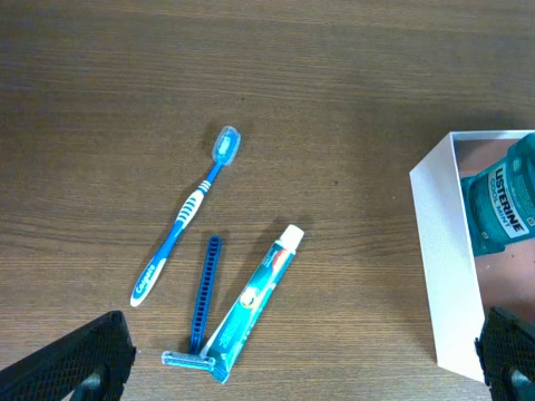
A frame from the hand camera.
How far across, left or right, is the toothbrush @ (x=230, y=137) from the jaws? Estimate: 7.6 centimetres to the left.
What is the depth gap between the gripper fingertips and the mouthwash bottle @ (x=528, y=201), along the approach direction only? Roughly 15.5 centimetres.
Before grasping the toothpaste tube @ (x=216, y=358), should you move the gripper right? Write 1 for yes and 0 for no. 0
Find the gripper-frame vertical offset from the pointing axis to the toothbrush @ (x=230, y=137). Shift 2.7 centimetres down.
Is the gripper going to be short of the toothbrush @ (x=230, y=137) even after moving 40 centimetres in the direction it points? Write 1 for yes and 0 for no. 0
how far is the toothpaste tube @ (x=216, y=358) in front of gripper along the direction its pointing Approximately 14.4 centimetres.
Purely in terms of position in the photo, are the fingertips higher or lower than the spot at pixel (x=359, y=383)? The fingertips are higher in the photo.
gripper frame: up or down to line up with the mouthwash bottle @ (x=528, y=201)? The gripper should go down.
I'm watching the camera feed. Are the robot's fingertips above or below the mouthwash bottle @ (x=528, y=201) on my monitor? The robot's fingertips appear below the mouthwash bottle @ (x=528, y=201) in the frame.
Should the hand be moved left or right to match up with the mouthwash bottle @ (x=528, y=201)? I'd say right.
